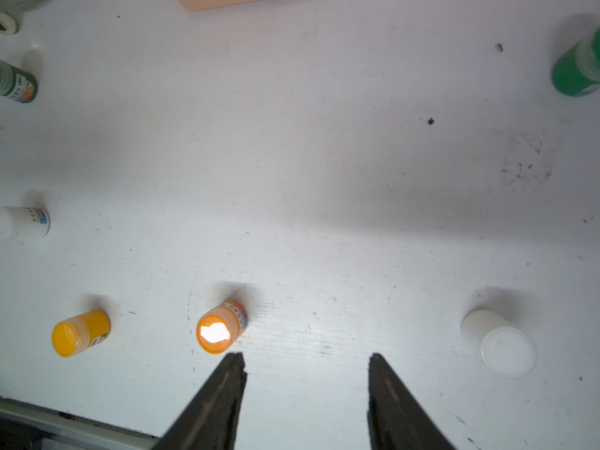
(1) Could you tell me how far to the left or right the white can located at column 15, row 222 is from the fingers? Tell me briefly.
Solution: My estimate is 29.3 centimetres to the left.
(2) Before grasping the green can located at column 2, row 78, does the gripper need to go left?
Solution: Yes.
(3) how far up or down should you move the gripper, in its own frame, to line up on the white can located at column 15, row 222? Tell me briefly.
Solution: You'd move 2.7 centimetres down.
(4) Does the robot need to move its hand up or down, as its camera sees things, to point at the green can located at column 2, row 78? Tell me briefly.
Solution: Go up.
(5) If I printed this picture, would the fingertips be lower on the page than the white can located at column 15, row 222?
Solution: Yes.
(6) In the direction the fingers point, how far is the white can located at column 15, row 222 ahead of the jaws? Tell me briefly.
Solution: About 16.7 centimetres.
